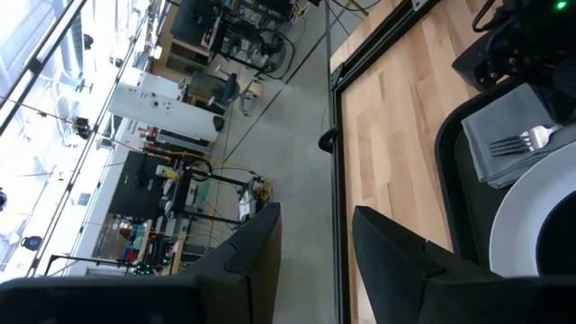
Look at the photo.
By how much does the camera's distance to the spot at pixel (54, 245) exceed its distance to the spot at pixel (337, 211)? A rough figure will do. 3.3 metres
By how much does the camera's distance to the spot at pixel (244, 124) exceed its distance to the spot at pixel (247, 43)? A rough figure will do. 0.9 metres
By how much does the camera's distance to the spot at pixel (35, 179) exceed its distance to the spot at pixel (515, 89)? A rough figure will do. 3.6 metres
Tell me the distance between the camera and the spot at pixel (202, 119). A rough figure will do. 5.3 metres
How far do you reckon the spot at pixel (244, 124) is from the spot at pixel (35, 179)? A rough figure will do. 3.1 metres
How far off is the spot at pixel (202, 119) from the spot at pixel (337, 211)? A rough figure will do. 5.1 metres
